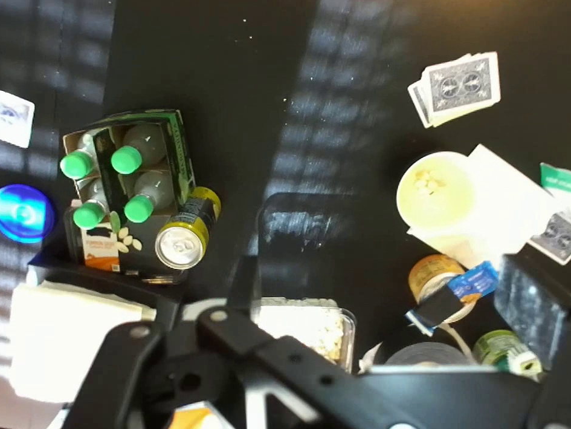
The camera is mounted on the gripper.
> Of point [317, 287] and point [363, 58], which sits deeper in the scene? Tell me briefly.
Probably point [317, 287].
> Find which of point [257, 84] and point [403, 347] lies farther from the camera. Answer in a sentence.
The farther one is point [403, 347].
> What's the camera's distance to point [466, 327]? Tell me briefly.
Looks like 726 mm.
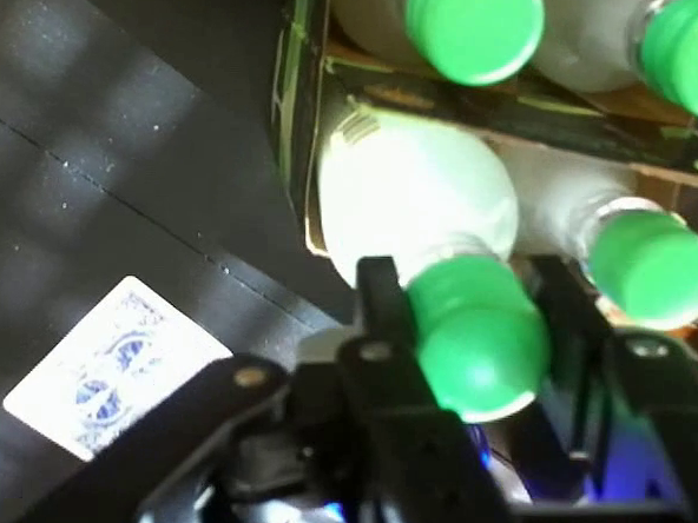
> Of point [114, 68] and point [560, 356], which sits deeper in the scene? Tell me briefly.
Probably point [114, 68].
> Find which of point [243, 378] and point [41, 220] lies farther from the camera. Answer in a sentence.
The farther one is point [41, 220].
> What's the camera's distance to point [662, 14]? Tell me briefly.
Looks like 195 mm.
